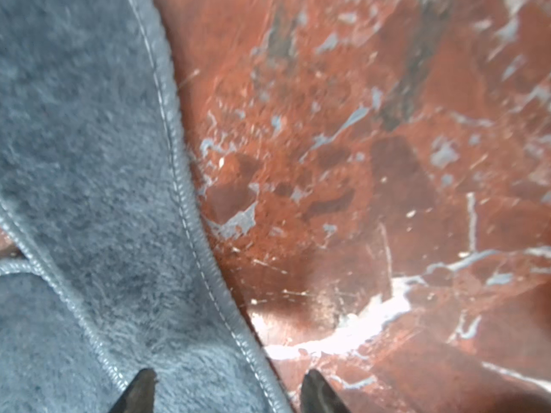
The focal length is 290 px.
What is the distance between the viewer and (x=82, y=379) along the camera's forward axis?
0.11 metres

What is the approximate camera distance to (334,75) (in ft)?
0.32

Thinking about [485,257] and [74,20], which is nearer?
[74,20]

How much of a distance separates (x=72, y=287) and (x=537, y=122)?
16.7 centimetres

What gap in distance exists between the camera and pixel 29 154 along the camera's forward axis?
8.9 centimetres

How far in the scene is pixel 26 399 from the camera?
0.11 metres

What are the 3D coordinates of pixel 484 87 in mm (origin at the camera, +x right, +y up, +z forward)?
(62, 34, 102)

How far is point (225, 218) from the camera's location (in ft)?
0.34

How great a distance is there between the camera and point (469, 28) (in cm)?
9.8

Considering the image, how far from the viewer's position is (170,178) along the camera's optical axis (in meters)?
0.10

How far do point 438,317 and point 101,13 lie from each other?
15.1 cm

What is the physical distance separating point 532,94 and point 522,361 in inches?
3.51

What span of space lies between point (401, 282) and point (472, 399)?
0.06 meters

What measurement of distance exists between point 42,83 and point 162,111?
1.61 inches

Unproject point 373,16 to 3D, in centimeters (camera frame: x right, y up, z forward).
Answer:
(2.8, 5.3, 9.5)

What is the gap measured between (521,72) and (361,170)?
51 millimetres

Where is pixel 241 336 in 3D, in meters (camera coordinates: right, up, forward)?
(-0.014, -0.048, 0.112)

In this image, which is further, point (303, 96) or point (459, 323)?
point (459, 323)

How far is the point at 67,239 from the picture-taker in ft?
0.32

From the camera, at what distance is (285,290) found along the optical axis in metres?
0.11
